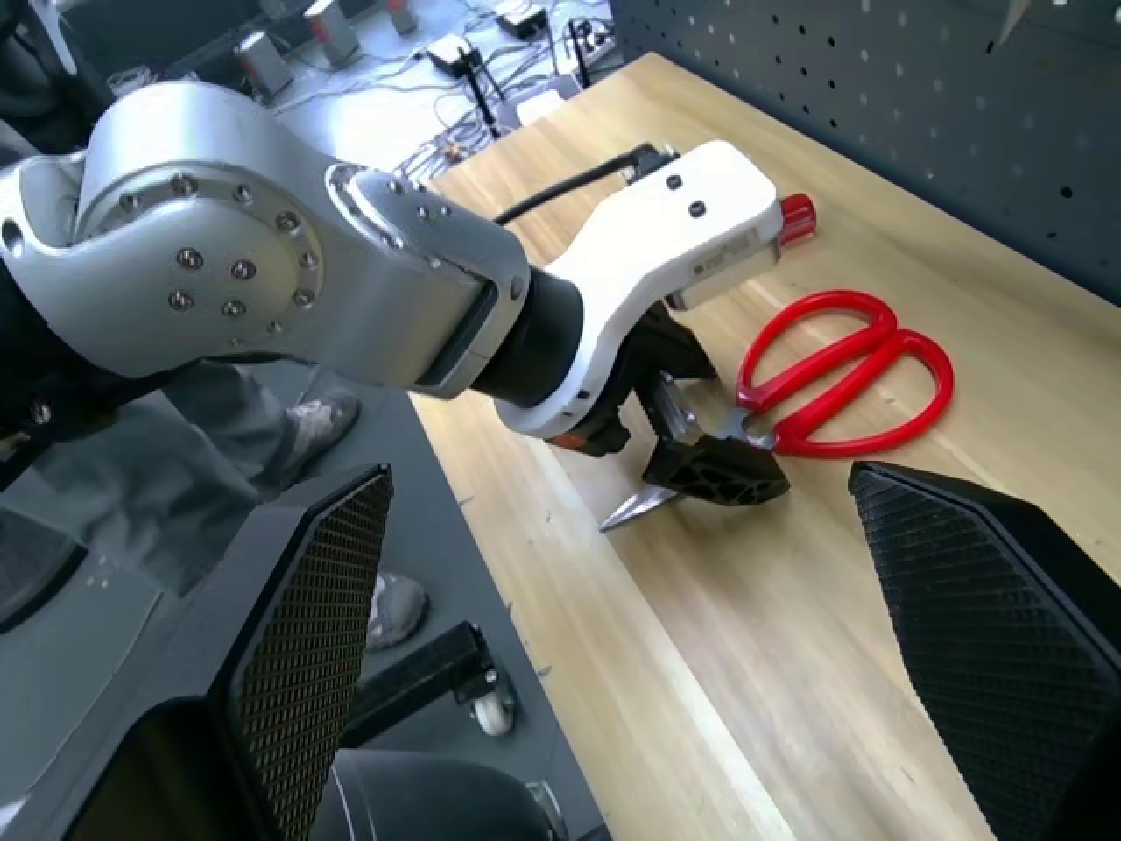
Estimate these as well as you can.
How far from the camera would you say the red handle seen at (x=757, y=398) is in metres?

about 0.313 meters

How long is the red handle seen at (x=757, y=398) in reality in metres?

about 0.075 meters

